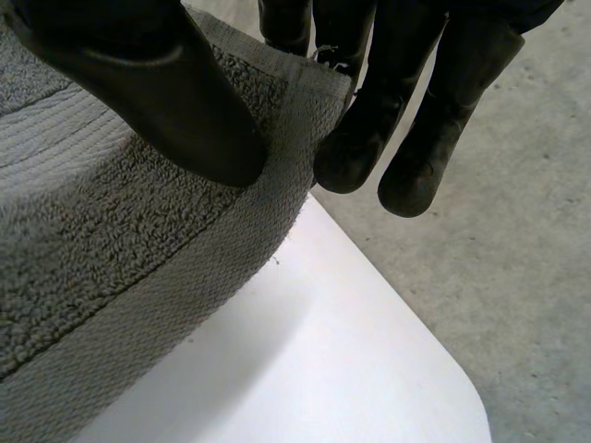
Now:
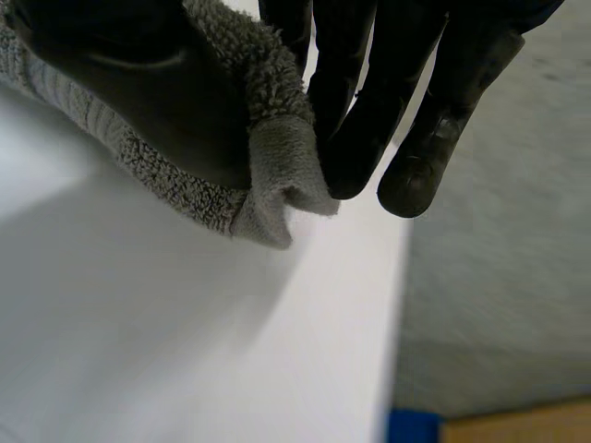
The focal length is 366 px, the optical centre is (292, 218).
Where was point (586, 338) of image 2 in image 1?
out of view
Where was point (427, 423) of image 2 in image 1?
out of view
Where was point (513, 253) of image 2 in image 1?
out of view
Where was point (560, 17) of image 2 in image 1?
out of view
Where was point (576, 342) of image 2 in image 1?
out of view
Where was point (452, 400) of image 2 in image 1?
out of view
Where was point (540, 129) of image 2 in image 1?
out of view
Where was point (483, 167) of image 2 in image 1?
[570, 395]
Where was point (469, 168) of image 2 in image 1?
[552, 394]
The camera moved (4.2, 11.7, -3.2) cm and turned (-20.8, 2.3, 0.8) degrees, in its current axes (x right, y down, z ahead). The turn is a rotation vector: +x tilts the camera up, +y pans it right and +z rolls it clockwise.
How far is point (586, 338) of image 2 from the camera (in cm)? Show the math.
Same point in image 1: out of view, so can't triangulate
Depth by eye ≈ 61.7 cm
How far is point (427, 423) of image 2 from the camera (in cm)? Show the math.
Same point in image 1: out of view, so can't triangulate
Depth by eye ≈ 85.1 cm
